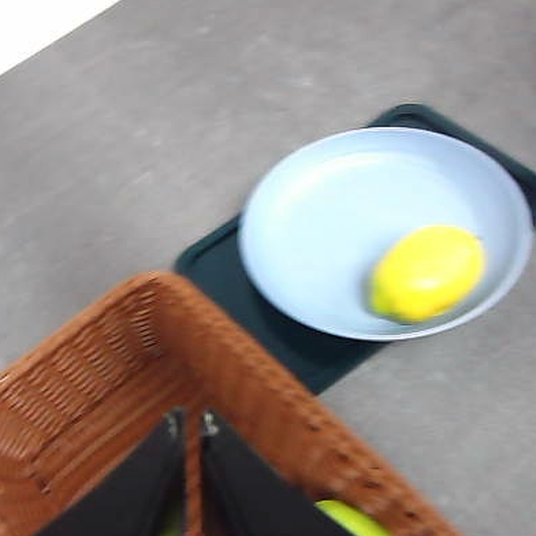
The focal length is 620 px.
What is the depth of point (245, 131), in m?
0.583
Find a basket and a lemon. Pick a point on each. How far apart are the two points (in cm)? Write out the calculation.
Basket: at (59, 387), depth: about 43.7 cm
Lemon: at (428, 274), depth: about 40.7 cm
Difference across the image: about 26.0 cm
Depth difference = 43.7 - 40.7 = 3.0 cm
Total distance = sqrt(difference across the image^2 + depth difference^2) = sqrt(26.0^2 + 3.0^2) = 26.2 cm
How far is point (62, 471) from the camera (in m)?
0.431
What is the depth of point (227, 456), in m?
0.106
